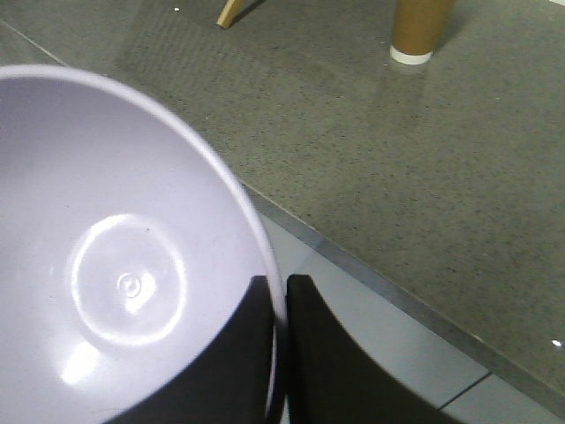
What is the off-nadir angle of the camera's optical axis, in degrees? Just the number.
36
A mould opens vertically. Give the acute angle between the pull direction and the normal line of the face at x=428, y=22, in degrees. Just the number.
74
